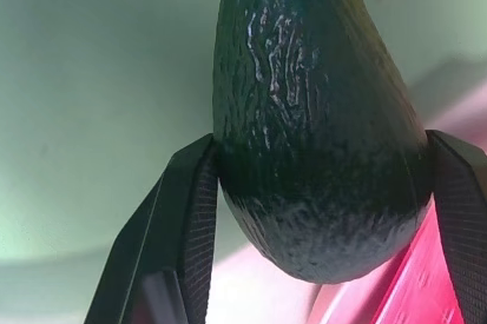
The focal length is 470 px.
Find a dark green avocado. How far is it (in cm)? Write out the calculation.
Position in the image: (323, 162)
Endpoints: (217, 143), (394, 67)
Span in the image = sqrt((394 - 217)**2 + (143 - 67)**2) = 193 px
Actual span ~ 4.6 cm
Depth = focal length * actual span / span in the image = 470 * 4.6 / 193 = 11.2 cm
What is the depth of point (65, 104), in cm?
14.0
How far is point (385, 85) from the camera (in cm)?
10.6
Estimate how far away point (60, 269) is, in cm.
16.2
